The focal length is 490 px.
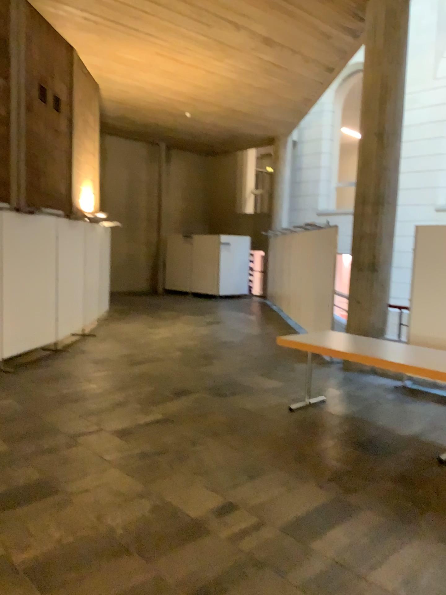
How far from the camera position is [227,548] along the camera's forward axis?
8.66 feet

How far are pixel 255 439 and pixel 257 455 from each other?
32 centimetres

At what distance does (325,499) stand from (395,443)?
1.28 m

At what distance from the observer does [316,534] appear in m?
2.80

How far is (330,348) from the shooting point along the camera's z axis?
458 cm

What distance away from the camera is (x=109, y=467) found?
11.6ft

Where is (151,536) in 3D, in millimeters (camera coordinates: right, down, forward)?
(-390, 1348, 2713)

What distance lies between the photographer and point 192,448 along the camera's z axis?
154 inches

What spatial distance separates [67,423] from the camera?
432 cm

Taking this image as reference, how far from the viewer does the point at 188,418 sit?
4543 mm

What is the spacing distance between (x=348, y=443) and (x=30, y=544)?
8.45 ft

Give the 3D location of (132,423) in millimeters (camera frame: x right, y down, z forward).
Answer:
(-794, 1168, 4379)

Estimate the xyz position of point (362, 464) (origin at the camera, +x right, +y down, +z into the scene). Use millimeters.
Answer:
(1062, 1315, 3744)

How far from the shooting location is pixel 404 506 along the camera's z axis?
10.3 feet

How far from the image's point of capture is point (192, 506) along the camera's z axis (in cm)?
304

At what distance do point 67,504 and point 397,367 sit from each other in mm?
2675
